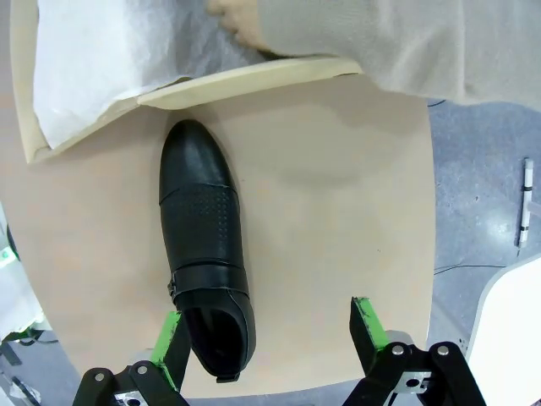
Looking through the camera, point column 525, row 234 is about 1250 mm away.
When point column 101, row 20 and point column 172, row 126 are compared by camera distance, the farther is point column 172, row 126.
Point column 413, row 249 is at a depth of 354 mm.
The vector from point column 482, row 315 to point column 172, row 126 has a length of 521 mm.
The picture puts point column 33, row 101 at a depth of 273 mm.
Of point column 348, row 109 and point column 482, row 315, the one in front from the camera's view is point column 348, row 109.
Taking depth into account, point column 348, row 109 and point column 33, row 101 are 370 mm apart.
